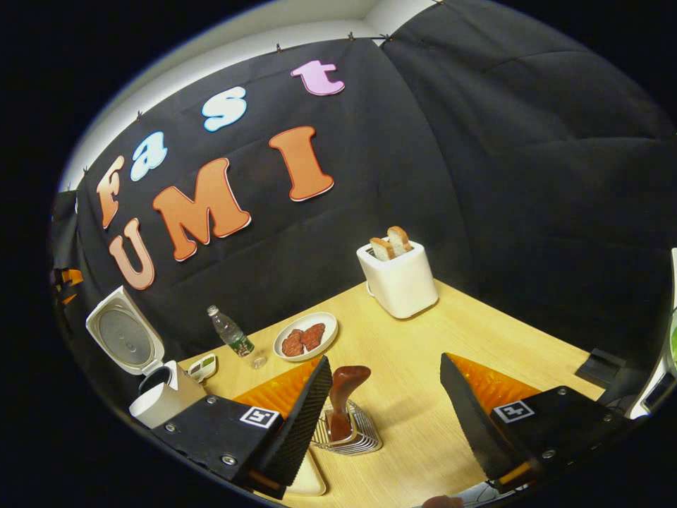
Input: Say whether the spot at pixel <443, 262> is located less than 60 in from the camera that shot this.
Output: yes
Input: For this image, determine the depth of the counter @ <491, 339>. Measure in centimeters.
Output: About 29.5 cm.
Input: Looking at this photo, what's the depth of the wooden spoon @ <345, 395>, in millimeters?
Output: Close to 178 mm.
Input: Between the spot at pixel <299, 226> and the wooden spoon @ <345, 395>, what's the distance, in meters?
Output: roughly 0.666 m
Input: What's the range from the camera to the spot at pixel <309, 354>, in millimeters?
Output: 471 mm, roughly.
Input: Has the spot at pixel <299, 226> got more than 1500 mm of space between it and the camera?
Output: no
